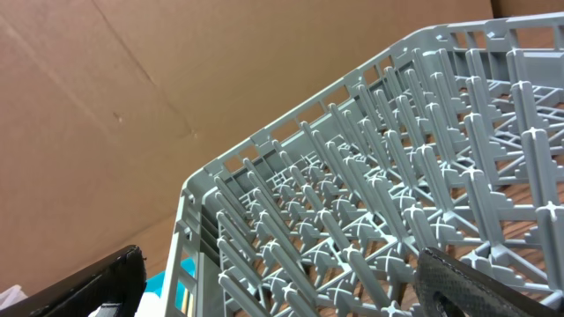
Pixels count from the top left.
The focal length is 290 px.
### Tell me how far into the scene the point at [33, 36] sits, measured from the camera. Tell me briefly.
The camera is 0.496 m from the point at [33, 36].

### Tell me how far into the scene the point at [194, 164] sits, measured from the camera. Tell me briefly.
The camera is 0.630 m from the point at [194, 164].

### Tell me how far into the scene the point at [435, 198] sits, measured from the camera. Tell me briefly.
The camera is 0.281 m from the point at [435, 198].

### Tell me how far into the scene the point at [280, 70] sits, measured from the camera. Tell me briefly.
The camera is 0.573 m from the point at [280, 70].

### Tell me how far into the scene the point at [238, 200] sits, measured from the camera. Tell me briefly.
The camera is 0.464 m from the point at [238, 200].

### Tell me how far into the scene the point at [189, 207] sits, measured from the camera. Tell me briefly.
The camera is 0.423 m from the point at [189, 207].

